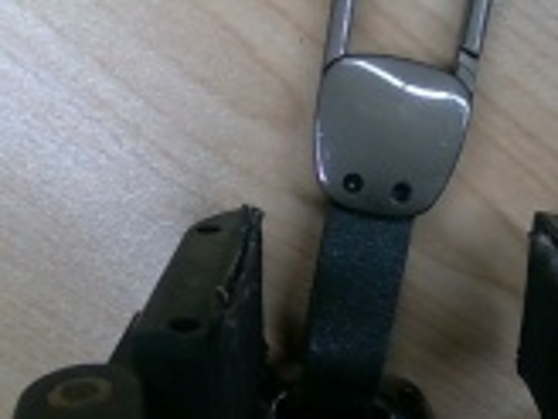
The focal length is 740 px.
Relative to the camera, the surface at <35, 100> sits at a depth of 11.3 cm.
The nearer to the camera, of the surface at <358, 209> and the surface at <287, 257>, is the surface at <358, 209>.
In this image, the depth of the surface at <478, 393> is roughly 11.5 cm.
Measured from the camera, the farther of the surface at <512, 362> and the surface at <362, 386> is the surface at <512, 362>.
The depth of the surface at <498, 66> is 10.5 cm.
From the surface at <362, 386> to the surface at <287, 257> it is 2.9 cm.
